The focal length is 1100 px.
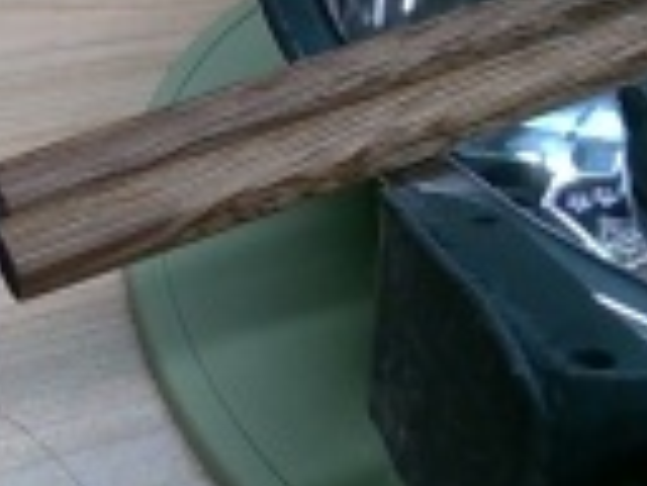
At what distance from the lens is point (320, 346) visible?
15.8cm

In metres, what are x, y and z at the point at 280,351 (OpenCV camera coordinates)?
(-0.007, 0.015, 0.157)

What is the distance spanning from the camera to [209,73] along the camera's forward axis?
193mm

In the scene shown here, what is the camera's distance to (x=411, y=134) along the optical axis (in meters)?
0.106

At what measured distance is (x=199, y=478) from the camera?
0.146m

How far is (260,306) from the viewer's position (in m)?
0.161

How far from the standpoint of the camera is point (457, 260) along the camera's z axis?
0.292ft

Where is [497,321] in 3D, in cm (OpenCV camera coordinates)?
(1.2, 0.5, 8.2)

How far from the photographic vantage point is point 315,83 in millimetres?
105

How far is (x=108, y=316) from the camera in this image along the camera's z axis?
0.524 ft

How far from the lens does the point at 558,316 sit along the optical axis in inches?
3.24

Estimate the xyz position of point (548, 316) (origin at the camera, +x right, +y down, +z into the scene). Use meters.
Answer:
(0.015, 0.005, 0.082)

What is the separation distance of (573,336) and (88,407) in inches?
3.40

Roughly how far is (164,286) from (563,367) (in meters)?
0.093
